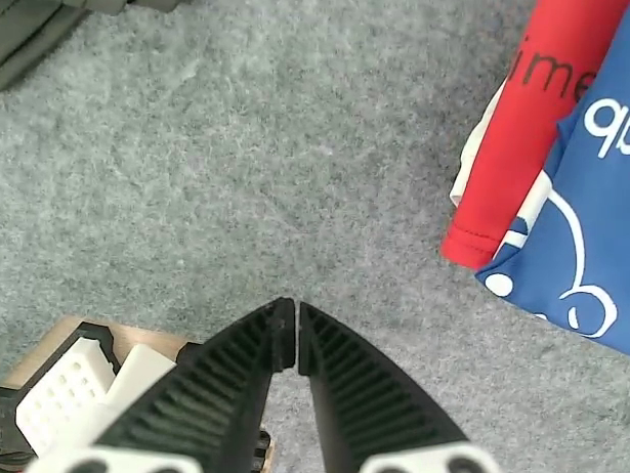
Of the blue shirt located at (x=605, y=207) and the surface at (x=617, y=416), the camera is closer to the blue shirt located at (x=605, y=207).
